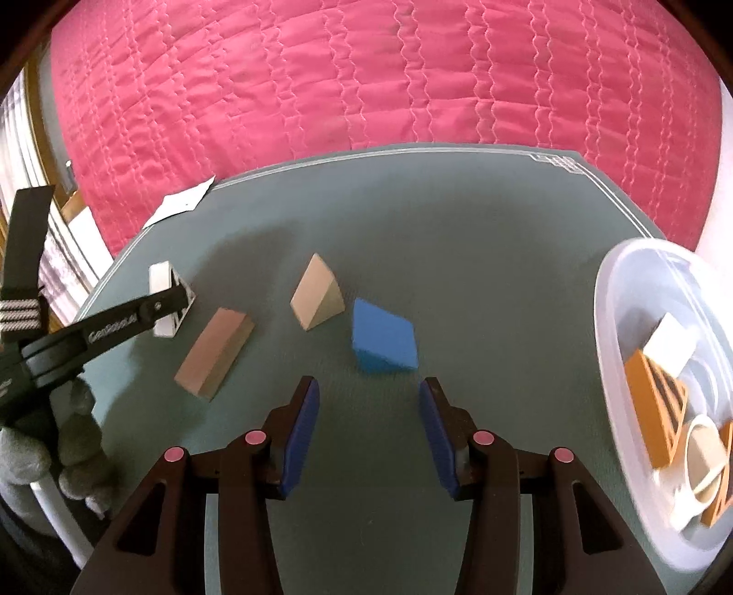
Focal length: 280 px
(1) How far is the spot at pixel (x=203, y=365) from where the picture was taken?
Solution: ~14.4 centimeters
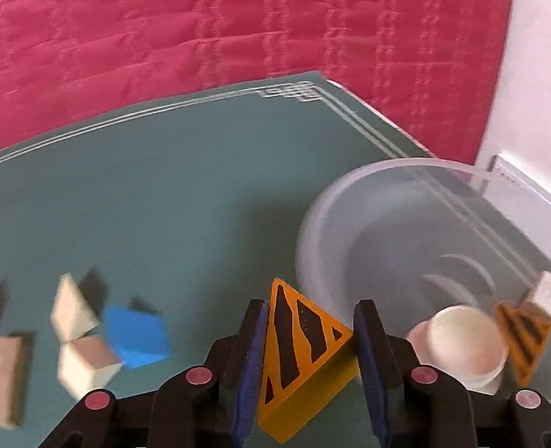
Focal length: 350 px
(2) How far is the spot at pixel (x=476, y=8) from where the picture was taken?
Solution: ~52.0 centimeters
